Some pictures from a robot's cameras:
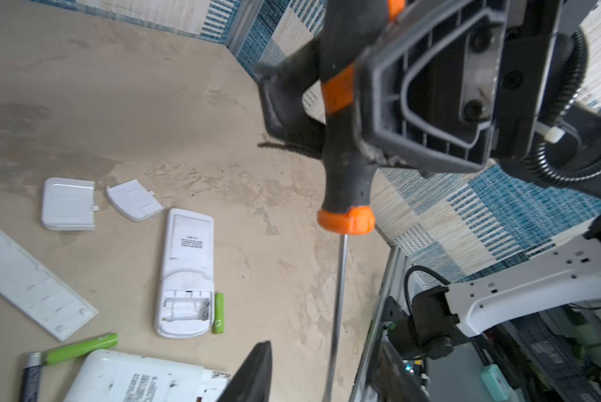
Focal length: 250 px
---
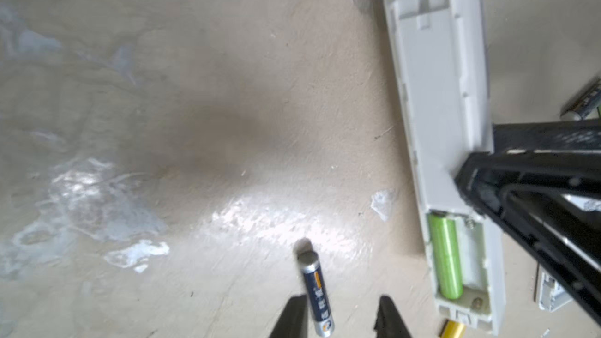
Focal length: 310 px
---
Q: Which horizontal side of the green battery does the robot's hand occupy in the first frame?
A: right
